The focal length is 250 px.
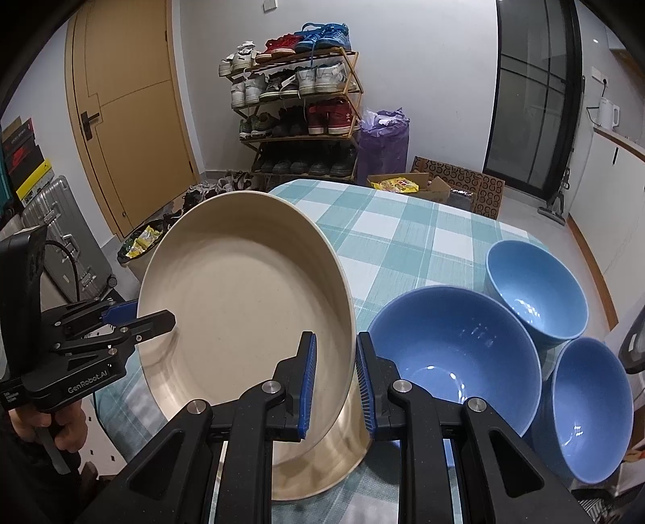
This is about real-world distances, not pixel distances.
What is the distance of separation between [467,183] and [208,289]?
1.234 meters

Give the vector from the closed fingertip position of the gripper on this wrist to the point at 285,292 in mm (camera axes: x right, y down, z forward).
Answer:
(-33, -28, 32)

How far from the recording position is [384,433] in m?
0.065

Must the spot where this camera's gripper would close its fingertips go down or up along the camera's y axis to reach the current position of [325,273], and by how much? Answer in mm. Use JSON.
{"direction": "up", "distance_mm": 40}

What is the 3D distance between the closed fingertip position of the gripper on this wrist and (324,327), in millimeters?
22

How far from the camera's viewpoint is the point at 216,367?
161 millimetres

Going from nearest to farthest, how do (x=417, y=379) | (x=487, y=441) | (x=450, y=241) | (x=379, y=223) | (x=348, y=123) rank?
(x=487, y=441) < (x=417, y=379) < (x=450, y=241) < (x=379, y=223) < (x=348, y=123)

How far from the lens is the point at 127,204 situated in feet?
4.276

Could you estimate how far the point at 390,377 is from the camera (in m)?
0.084

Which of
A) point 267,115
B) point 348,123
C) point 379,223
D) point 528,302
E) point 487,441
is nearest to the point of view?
point 487,441

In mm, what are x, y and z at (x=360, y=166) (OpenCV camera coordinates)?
(113, -493, 1006)

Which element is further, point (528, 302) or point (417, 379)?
point (528, 302)

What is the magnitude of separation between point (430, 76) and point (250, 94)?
85.8 cm

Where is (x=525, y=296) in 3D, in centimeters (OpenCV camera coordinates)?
(29.0, 2.7, 29.3)

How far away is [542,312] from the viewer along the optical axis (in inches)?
10.35

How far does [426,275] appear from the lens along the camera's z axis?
1.174 ft

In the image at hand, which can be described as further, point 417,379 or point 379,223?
point 379,223

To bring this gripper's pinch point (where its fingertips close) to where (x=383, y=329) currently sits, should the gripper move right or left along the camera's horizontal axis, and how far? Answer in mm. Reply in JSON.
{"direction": "right", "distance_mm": 41}

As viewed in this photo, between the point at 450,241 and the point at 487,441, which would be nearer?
the point at 487,441

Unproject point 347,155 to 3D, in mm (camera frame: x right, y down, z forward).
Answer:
(65, -622, 1139)

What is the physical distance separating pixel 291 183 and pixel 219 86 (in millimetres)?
1469

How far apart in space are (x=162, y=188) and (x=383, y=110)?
5.649 feet

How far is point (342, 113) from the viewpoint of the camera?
91.7 cm

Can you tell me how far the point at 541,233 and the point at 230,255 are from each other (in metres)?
1.803

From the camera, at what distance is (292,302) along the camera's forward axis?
158 millimetres

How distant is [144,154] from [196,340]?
198.3 cm

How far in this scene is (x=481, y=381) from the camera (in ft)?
0.700
